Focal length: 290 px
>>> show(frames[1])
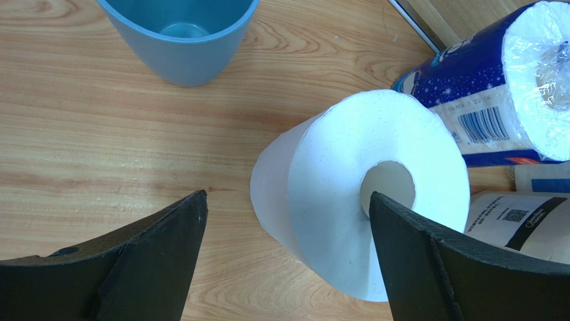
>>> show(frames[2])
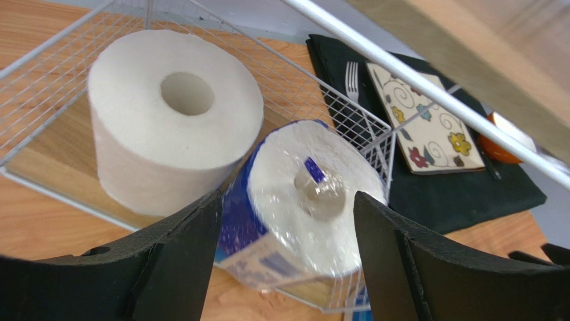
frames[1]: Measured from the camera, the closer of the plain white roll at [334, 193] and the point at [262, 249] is the plain white roll at [334, 193].
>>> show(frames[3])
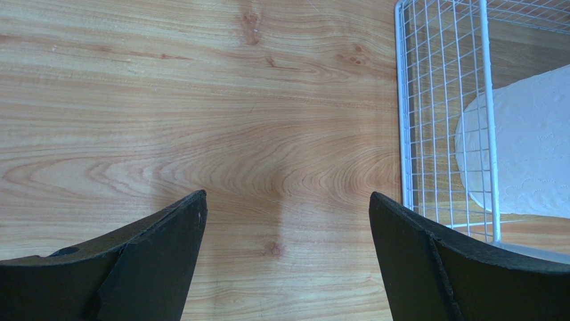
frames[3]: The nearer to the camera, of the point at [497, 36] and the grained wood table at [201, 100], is the grained wood table at [201, 100].
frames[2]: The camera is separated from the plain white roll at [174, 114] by 17.8 cm.
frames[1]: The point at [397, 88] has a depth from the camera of 26.2 cm.
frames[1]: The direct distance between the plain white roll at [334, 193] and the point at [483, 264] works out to 8.3 cm.
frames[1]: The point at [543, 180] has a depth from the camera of 28.3 cm.
